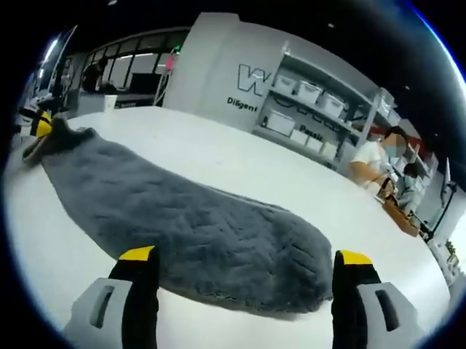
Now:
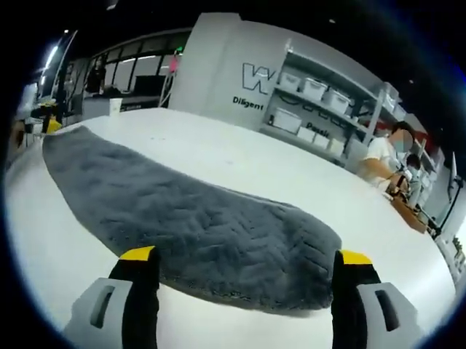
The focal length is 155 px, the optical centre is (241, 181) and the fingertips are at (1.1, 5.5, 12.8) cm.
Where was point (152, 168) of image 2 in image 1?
[144, 166]
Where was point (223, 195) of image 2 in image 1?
[213, 195]
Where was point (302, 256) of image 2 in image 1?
[290, 258]
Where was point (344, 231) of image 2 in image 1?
[334, 234]
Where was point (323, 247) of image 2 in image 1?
[311, 250]
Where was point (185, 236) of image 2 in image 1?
[172, 234]
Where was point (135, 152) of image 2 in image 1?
[128, 149]
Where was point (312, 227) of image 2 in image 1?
[302, 230]
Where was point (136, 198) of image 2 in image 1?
[127, 195]
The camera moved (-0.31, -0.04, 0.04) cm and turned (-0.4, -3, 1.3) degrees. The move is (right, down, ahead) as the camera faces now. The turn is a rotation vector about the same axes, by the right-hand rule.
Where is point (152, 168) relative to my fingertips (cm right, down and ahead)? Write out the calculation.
Match in image 1: (144, 166)
Lens distortion: too large to triangulate
Depth by eye ≈ 21.8 cm
Right of the camera ≈ -14.3 cm
Down from the camera ≈ -2.1 cm
From the fingertips = (right, down, depth) - fingertips = (-14.3, -2.1, 21.8) - (1.1, 5.5, 12.8) = (-15.4, -7.6, 9.0) cm
Between the fingers? no
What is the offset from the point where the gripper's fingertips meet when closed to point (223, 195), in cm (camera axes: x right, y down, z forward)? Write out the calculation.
Match in image 1: (213, 195)
Lens distortion: small
Without the rotation = (213, 195) rotated by (0.4, 3, -1.3) degrees = (222, 194)
Parallax in x = 222 - 223 = -1 px, too small to triangulate
Depth by eye ≈ 22.5 cm
Right of the camera = (x - centre x) * depth / focal length = (223 - 241) * 22.5 / 155 = -2.6 cm
Down from the camera = (y - centre y) * depth / focal length = (195 - 181) * 22.5 / 155 = 2.0 cm
From the fingertips = (right, down, depth) - fingertips = (-2.6, 2.0, 22.5) - (1.1, 5.5, 12.8) = (-3.7, -3.5, 9.7) cm
Between the fingers? no
